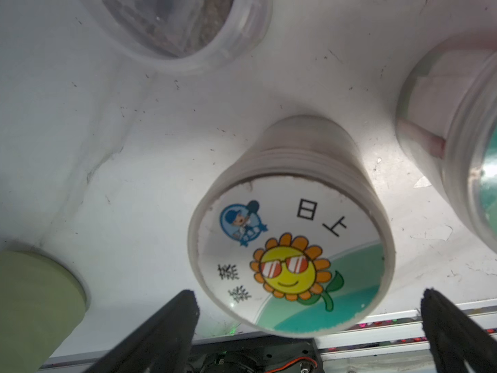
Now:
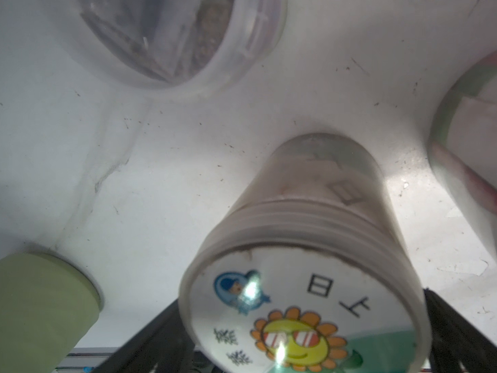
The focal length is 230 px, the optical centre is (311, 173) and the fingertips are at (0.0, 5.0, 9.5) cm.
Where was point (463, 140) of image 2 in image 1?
[418, 108]
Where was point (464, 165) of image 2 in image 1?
[419, 127]
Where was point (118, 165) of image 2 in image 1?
[112, 154]
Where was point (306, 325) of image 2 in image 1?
[296, 251]
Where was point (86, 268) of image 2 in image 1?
[72, 264]
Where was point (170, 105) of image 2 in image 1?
[167, 92]
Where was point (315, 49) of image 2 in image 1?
[297, 41]
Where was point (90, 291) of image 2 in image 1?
[77, 288]
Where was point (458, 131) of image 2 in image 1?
[415, 102]
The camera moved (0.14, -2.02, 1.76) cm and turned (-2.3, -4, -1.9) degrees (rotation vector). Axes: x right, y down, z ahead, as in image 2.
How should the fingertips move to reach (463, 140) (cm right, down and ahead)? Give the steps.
Same point in image 1: (418, 108)
Lens distortion: small
Corrected for the turn = (418, 108) rotated by (2.3, 4, 1.9) degrees = (442, 99)
Disparity in y = 99 - 140 = -41 px
Pixels from centre = 99 - 173 = -74 px
Depth = (focal length · move down - pixels from centre · move ahead) / disparity = (230 · (-2.02) - (-74) · 1.76) / (-41) = (-464.6 - (-130.24)) / (-41) = -334.36 / (-41) = 8.2 cm
Right of the camera = (x - centre x) · depth / focal length = (463 - 311) · 8.2 / 230 = 5.4 cm
Down from the camera = (y - centre y) · depth / focal length = (140 - 173) · 8.2 / 230 = -1.2 cm
Offset = (right, down, depth) - fingertips = (5.4, -1.2, 8.2) - (0.0, 5.0, 9.5) = (5.4, -6.2, -1.3) cm
Between the fingers? no
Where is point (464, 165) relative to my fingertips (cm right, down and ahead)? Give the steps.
Same point in image 1: (419, 127)
Lens distortion: small
Corrected for the turn = (419, 127) rotated by (2.3, 4, 1.9) degrees = (442, 119)
Disparity in y = 119 - 165 = -46 px
Pixels from centre = 119 - 173 = -54 px
Depth = (focal length · move down - pixels from centre · move ahead) / disparity = (230 · (-2.02) - (-54) · 1.76) / (-46) = (-464.6 - (-95.04)) / (-46) = -369.56 / (-46) = 8.0 cm
Right of the camera = (x - centre x) · depth / focal length = (464 - 311) · 8.0 / 230 = 5.3 cm
Down from the camera = (y - centre y) · depth / focal length = (165 - 173) · 8.0 / 230 = -0.3 cm
Offset = (right, down, depth) - fingertips = (5.3, -0.3, 8.0) - (0.0, 5.0, 9.5) = (5.3, -5.3, -1.5) cm
Between the fingers? no
